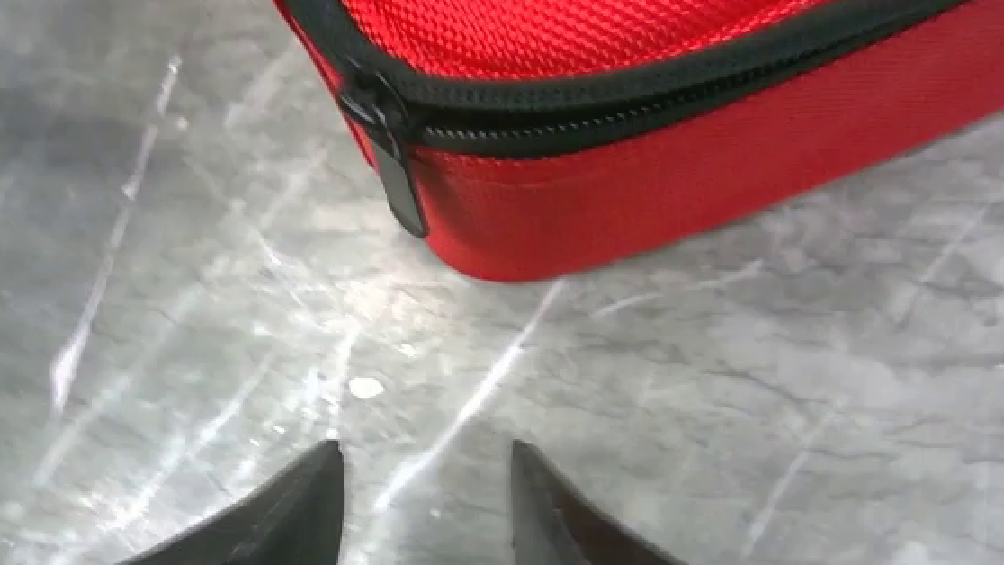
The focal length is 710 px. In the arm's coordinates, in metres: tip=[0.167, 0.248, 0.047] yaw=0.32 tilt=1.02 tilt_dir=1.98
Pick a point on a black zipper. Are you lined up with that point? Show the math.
Black zipper: pixel (407, 107)
Going straight down, the gripper lands at: (453, 462)
Error right in the picture: about 0.006 m (measured in the arm's xy plane; from this camera angle, the point appears left of the landing spot)
Error up in the picture: about 0.053 m
Picture right, in the arm's axes = (cos(yaw), sin(yaw)) = (cos(0.32), sin(0.32)) = (0.949, 0.315)
Picture up, in the arm's axes = (-sin(yaw), cos(yaw)) = (-0.315, 0.949)
Move = error right * picture right + error up * picture up = 0.006 * (0.949, 0.315) + 0.053 * (-0.315, 0.949) = (-0.011, 0.052) m
Target = tip + move = (0.167, 0.248) + (-0.011, 0.052) = (0.156, 0.300) m
Distance to move = sqrt((-0.011)^2 + 0.052^2) = 0.053 m
Lined up (within 0.02 m)? 0.053 >= 0.02, so no
